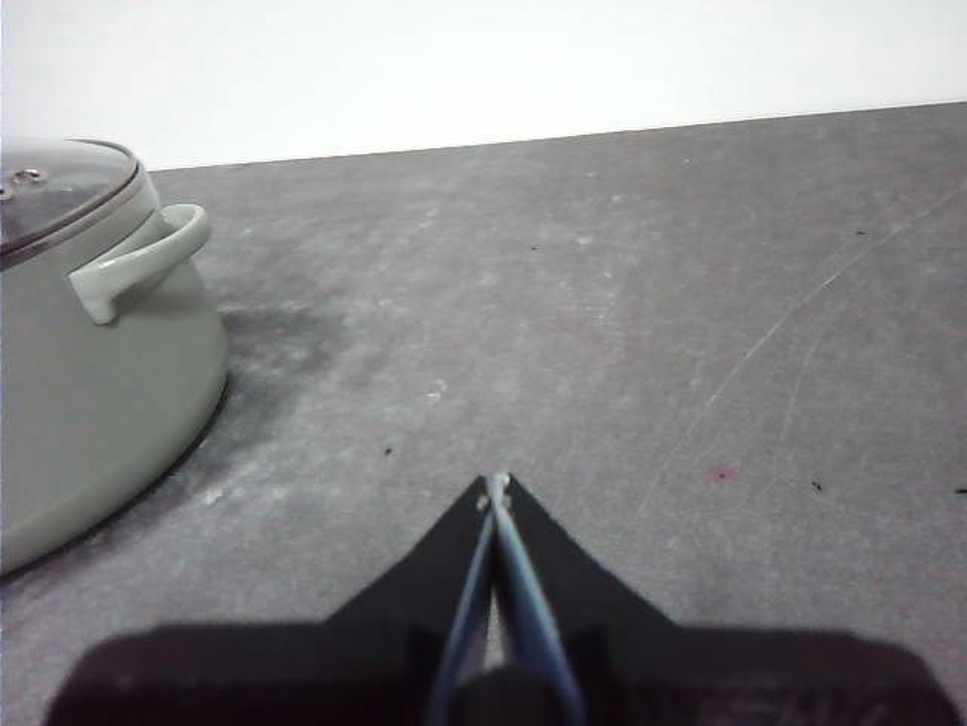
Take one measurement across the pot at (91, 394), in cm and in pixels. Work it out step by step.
Actual size: about 19.5 cm
Opposite edges: (114, 142), (114, 513)
Size in the image = 513 - 142 = 371 px
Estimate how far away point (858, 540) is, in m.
0.255
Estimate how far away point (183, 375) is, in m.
0.331
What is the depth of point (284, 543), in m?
0.299
